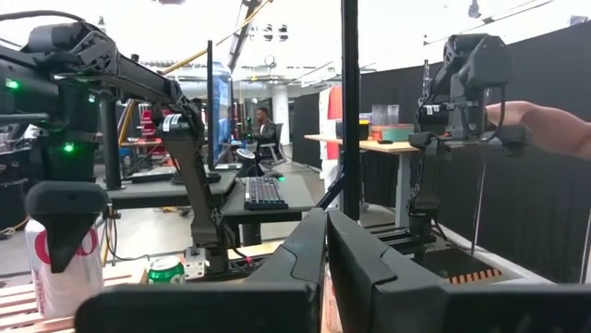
### So how far away from us is the point at (116, 110) in this picture?
Approximately 3.5 feet.

### Could you check if the point at (7, 116) is closer to the camera than 0.6 feet? True or false?
False

### Could you figure out which of the point at (486, 13) and the point at (286, 138) is farther away?
The point at (286, 138) lies farther out.

